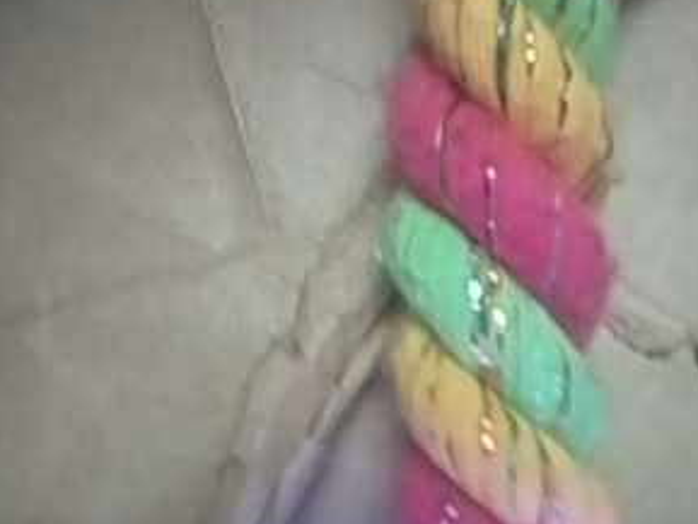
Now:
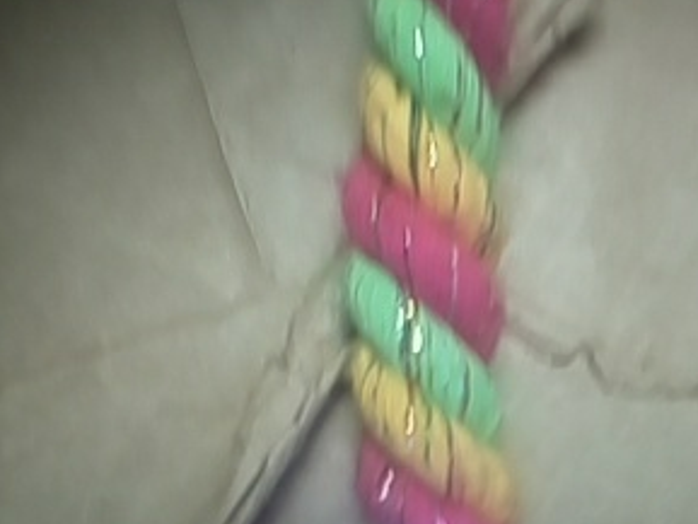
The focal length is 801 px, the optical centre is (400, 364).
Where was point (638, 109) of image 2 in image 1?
out of view
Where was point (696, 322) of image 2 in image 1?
out of view
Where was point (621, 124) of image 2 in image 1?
out of view
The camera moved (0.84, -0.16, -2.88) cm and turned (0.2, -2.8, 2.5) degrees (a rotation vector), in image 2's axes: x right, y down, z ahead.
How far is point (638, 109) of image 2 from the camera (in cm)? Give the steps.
In image 1: out of view, so can't triangulate
Depth by eye ≈ 10.8 cm
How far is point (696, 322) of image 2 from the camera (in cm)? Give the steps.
In image 1: out of view, so can't triangulate
Depth by eye ≈ 10.8 cm
